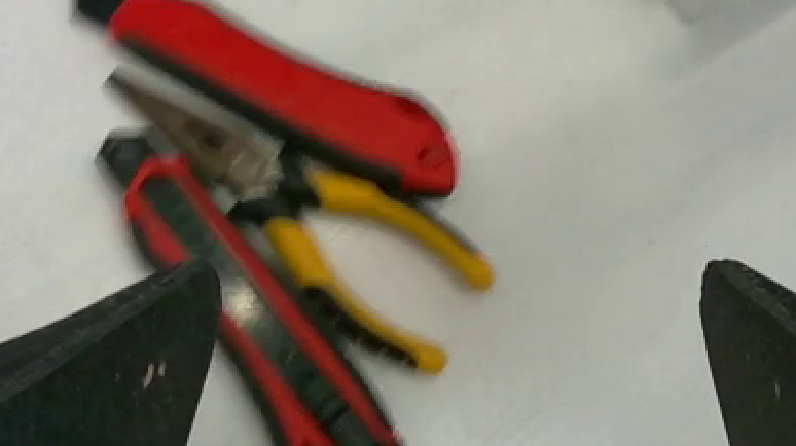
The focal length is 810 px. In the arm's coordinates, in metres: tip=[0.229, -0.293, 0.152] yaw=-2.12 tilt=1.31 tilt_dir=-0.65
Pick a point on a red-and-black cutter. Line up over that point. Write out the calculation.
Red-and-black cutter: pixel (256, 344)
Going straight down, the gripper lands at: (319, 392)
Gap right in the picture ≈ -0.022 m
Gap up in the picture ≈ 0.015 m
Picture right, in the arm's axes = (cos(yaw), sin(yaw)) = (cos(-2.12), sin(-2.12)) = (-0.522, -0.853)
Picture up, in the arm's axes = (-sin(yaw), cos(yaw)) = (0.853, -0.522)
Move = gap right × picture right + gap up × picture up = -0.022 × (-0.522, -0.853) + 0.015 × (0.853, -0.522) = (0.024, 0.011) m
New position = tip + move = (0.229, -0.293) + (0.024, 0.011) = (0.253, -0.282) m
Length of the move = √(0.024² + 0.011²) = 0.026 m
Already lined up (within 0.02 m)? 0.026 ≥ 0.02, so no
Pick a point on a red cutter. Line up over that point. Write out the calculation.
Red cutter: pixel (280, 89)
Going straight down, the gripper lands at: (319, 392)
Gap right in the picture ≈ -0.024 m
Gap up in the picture ≈ 0.110 m
Picture right, in the arm's axes = (cos(yaw), sin(yaw)) = (cos(-2.12), sin(-2.12)) = (-0.522, -0.853)
Picture up, in the arm's axes = (-sin(yaw), cos(yaw)) = (0.853, -0.522)
Move = gap right × picture right + gap up × picture up = -0.024 × (-0.522, -0.853) + 0.110 × (0.853, -0.522) = (0.106, -0.037) m
New position = tip + move = (0.229, -0.293) + (0.106, -0.037) = (0.335, -0.330) m
Length of the move = √(0.106² + (-0.037)²) = 0.112 m
Already lined up (within 0.02 m)? 0.112 ≥ 0.02, so no
